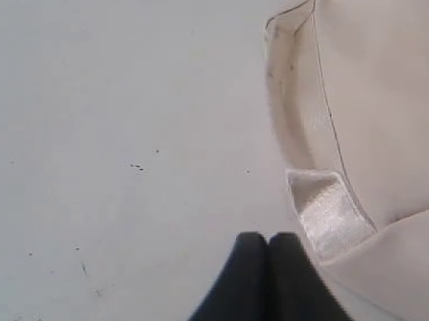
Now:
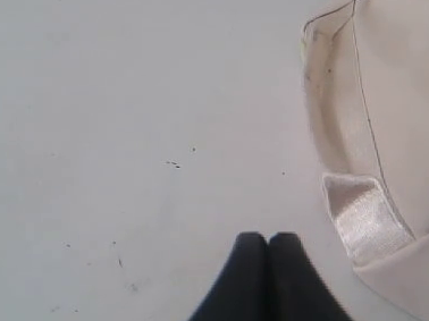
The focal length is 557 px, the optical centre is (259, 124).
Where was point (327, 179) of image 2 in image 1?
[290, 176]
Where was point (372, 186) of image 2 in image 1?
[335, 180]
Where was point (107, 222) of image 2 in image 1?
[69, 229]
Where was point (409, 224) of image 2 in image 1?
[370, 216]
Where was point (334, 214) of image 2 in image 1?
[298, 210]
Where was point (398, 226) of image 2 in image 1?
[360, 218]
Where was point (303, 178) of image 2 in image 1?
[268, 175]
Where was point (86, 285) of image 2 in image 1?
[49, 293]
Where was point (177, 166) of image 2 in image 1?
[141, 168]
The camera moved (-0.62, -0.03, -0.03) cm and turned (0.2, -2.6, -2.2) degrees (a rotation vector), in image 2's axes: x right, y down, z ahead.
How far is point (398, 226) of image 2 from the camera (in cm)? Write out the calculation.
In image 1: (360, 218)
Lens distortion: small
With the camera's turn undone = (360, 218) rotated by (-0.2, 2.6, 2.2) degrees = (383, 225)
Parallax in x = 383 − 398 = -15 px
Pixels from centre = 383 − 259 = 124 px
Depth = (focal length × move right − pixels from centre × move ahead) ÷ parallax = (557 × (-0.62) − 124 × (-0.03)) ÷ (-15) = (-345.34 − (-3.72)) ÷ (-15) = -341.62 ÷ (-15) = 22.8 cm
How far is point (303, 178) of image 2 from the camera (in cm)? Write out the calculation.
In image 1: (268, 175)
Lens distortion: small
With the camera's turn undone = (268, 175) rotated by (-0.2, 2.6, 2.2) degrees = (291, 178)
Parallax in x = 291 − 303 = -12 px
Pixels from centre = 291 − 259 = 32 px
Depth = (focal length × move right − pixels from centre × move ahead) ÷ parallax = (557 × (-0.62) − 32 × (-0.03)) ÷ (-12) = (-345.34 − (-0.96)) ÷ (-12) = -344.38 ÷ (-12) = 28.7 cm
